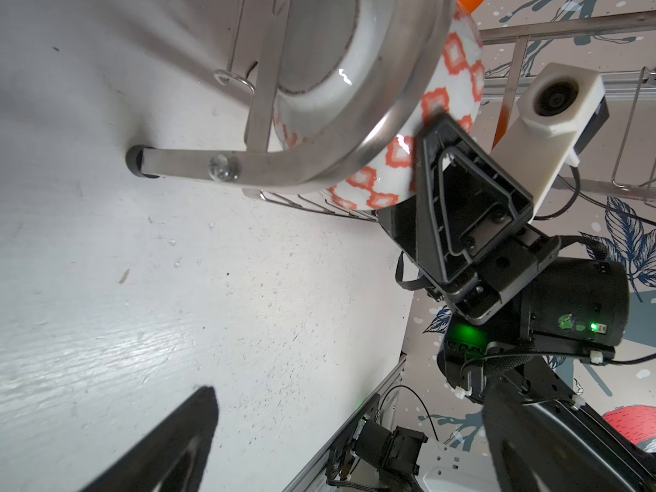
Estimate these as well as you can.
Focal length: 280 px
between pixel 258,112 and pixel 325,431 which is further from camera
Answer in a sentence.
Pixel 325,431 is deeper.

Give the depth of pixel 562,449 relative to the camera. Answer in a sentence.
Its depth is about 63 millimetres.

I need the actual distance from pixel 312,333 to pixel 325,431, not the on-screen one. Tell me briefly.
Close to 199 millimetres.

